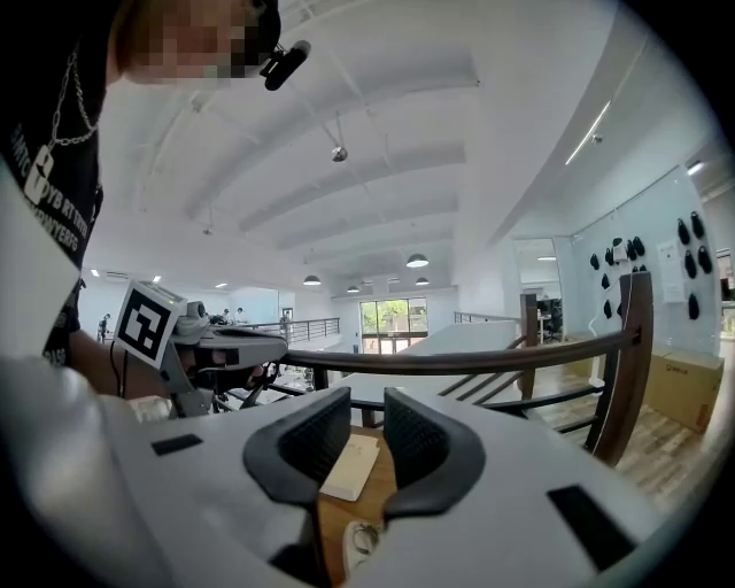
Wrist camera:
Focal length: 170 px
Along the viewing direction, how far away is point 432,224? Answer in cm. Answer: 439.7 cm
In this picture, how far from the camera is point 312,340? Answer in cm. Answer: 551.3 cm
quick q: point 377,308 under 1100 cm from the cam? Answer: Yes
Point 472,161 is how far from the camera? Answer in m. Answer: 1.958 m
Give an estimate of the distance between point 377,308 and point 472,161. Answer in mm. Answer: 4827 mm
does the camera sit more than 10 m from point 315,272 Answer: No
